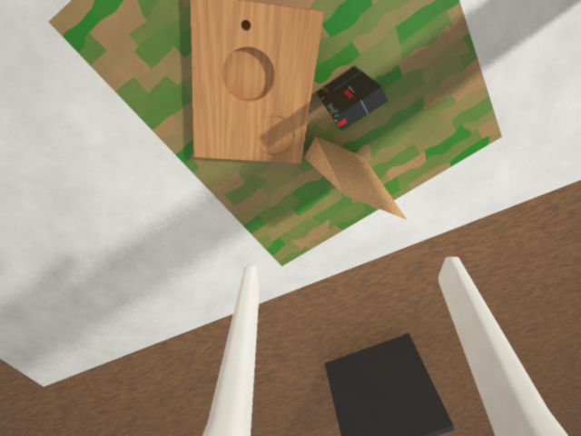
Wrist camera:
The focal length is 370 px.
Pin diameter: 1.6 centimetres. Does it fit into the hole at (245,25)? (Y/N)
N
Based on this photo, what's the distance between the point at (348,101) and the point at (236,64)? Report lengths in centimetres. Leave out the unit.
12.1
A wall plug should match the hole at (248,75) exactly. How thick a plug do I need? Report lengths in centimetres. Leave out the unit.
5.1
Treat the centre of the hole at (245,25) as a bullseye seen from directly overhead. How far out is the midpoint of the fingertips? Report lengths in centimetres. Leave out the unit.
6.7
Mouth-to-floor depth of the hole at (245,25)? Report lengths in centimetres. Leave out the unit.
1.3
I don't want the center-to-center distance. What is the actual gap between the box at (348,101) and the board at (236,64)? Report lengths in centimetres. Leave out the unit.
0.7
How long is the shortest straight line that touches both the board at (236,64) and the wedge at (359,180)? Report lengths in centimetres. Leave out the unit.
0.6
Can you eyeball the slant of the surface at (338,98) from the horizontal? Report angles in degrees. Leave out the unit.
90
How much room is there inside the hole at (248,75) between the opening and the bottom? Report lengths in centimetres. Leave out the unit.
1.1
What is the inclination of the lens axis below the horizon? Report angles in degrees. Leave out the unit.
55
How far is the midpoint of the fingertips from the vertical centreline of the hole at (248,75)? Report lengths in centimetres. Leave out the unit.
3.5
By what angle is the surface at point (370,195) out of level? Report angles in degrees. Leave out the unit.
90
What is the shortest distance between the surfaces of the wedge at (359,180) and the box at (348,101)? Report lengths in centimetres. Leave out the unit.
3.8
